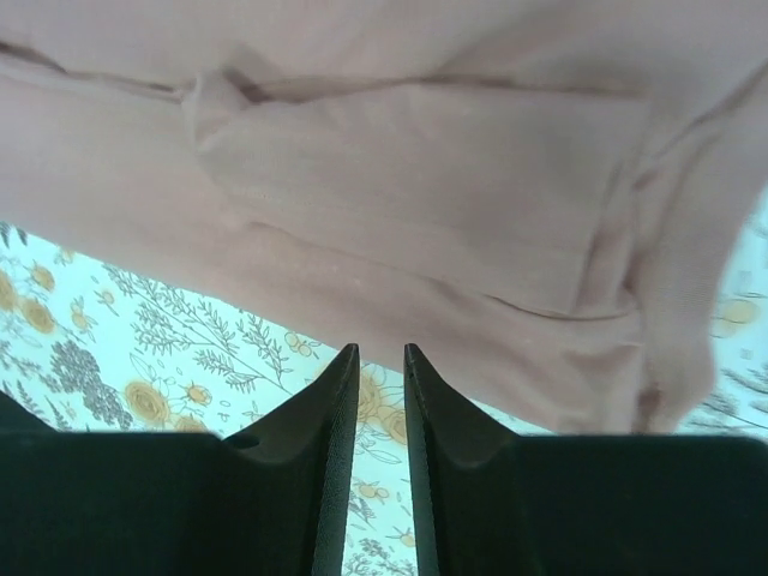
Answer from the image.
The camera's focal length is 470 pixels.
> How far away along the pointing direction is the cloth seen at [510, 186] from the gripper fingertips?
7.5 centimetres.
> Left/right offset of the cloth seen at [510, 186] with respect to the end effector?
Probably 5.2 centimetres right.
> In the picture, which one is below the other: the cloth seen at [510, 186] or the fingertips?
The fingertips appear below the cloth seen at [510, 186] in the picture.
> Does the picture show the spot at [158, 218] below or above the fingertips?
In the picture, the spot at [158, 218] is above the fingertips.
